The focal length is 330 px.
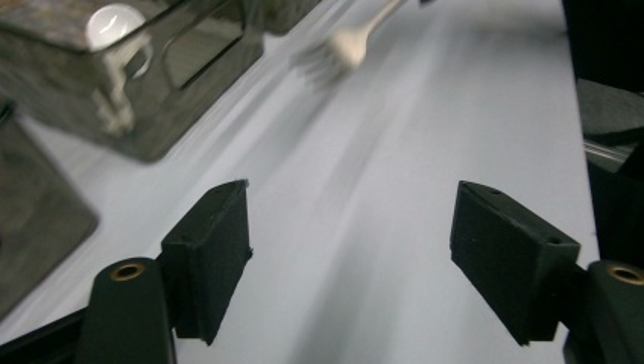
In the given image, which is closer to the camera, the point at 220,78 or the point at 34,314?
the point at 34,314

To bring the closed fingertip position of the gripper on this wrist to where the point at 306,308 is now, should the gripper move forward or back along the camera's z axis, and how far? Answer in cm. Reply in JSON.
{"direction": "forward", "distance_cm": 4.4}

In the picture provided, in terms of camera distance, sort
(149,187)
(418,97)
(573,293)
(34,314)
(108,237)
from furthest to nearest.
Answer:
(418,97) > (149,187) > (108,237) > (34,314) > (573,293)

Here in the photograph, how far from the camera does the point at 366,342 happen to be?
0.150 meters

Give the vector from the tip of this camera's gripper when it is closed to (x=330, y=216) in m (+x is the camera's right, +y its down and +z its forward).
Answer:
(-0.005, 0.012, 0.077)

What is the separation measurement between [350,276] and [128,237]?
0.390 feet

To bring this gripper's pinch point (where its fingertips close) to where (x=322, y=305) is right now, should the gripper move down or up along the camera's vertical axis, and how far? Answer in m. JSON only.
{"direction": "down", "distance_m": 0.052}

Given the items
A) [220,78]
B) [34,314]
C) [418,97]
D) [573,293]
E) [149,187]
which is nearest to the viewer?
[573,293]

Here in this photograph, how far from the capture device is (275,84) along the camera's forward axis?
0.263 m

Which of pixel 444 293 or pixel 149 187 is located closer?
pixel 444 293

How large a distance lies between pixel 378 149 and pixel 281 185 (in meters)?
0.073

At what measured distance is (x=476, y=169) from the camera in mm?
222

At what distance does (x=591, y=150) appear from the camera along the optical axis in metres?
1.153

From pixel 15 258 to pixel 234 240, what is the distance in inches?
4.78

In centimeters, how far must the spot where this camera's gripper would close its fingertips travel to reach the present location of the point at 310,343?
7.6

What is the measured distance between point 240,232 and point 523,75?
309mm

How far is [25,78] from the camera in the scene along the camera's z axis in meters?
0.180

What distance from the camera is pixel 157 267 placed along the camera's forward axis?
65 millimetres

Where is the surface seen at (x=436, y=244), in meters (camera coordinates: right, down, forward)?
(0.064, 0.035, 0.184)

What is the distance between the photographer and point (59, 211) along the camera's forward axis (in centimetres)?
15.1

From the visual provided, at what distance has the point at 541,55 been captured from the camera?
1.047 feet

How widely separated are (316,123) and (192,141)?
0.282 ft

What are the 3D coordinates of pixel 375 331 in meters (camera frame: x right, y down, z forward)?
(0.025, 0.070, 0.154)

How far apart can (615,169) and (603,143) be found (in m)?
0.127

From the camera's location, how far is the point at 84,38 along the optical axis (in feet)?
0.926

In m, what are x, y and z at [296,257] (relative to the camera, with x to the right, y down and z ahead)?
(-0.013, 0.039, 0.174)

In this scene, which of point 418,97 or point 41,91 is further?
point 418,97
